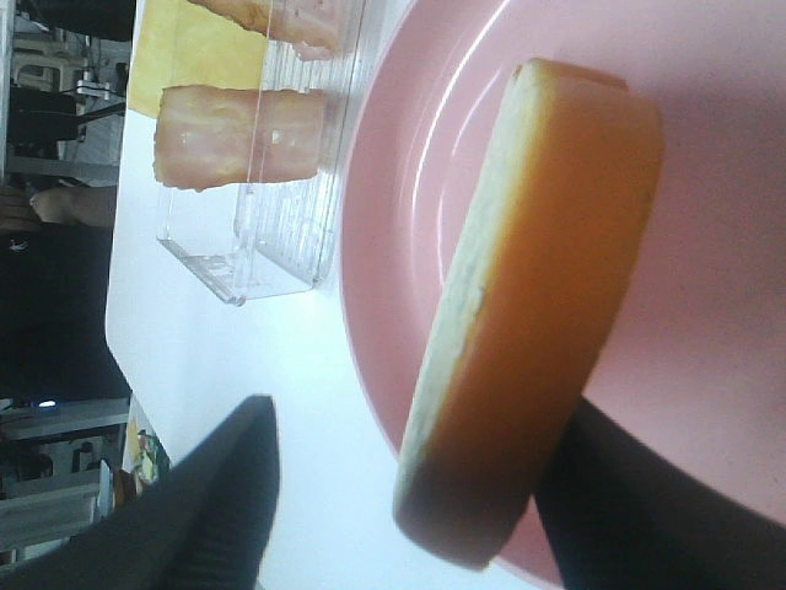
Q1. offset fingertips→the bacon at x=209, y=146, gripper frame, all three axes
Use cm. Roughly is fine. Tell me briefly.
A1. Travel 8cm left, 3cm up and 17cm forward.

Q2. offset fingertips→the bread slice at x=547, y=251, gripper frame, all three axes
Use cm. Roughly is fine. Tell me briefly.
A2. Travel 2cm right, 4cm up and 2cm back.

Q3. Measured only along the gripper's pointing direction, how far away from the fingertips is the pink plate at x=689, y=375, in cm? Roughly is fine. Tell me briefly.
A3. Approx. 5cm.

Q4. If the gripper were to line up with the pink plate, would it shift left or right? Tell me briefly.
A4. Right.

